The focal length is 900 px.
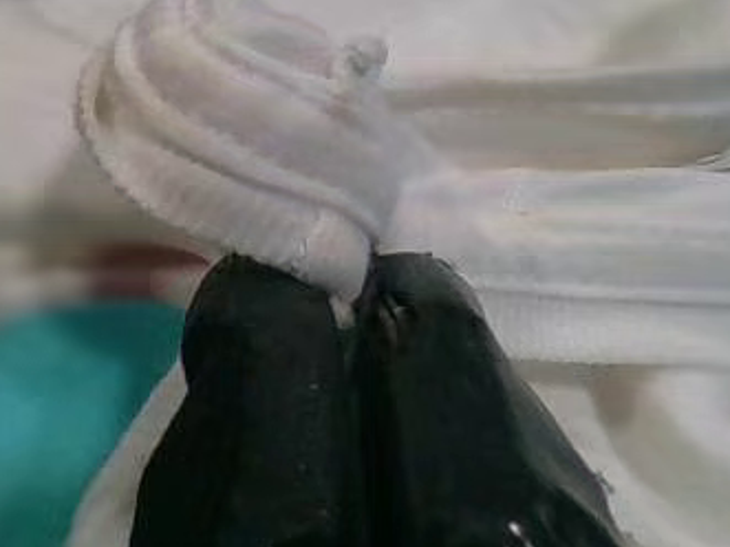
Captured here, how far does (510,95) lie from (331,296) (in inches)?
2.53

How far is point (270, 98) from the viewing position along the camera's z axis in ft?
0.270

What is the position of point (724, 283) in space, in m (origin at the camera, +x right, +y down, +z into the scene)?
(0.046, 0.001, 0.120)

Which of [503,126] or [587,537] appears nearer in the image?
[587,537]

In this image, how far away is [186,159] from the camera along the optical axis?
0.265 feet

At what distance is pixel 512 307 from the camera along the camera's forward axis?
0.111 metres

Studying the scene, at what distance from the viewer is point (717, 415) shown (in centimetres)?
11.7

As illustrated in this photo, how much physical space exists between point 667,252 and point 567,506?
0.192 ft

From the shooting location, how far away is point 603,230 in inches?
4.49

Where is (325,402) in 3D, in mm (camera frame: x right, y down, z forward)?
(-3, 10, 68)

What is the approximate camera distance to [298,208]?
0.270ft

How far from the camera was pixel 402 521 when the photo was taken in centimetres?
6.4

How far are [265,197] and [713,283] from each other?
0.216ft

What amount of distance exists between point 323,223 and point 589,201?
0.154ft

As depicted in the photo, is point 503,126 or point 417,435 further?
point 503,126

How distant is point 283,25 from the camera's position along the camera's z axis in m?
0.090

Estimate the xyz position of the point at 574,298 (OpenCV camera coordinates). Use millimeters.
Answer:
(25, 3, 113)

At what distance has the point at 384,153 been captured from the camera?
90mm
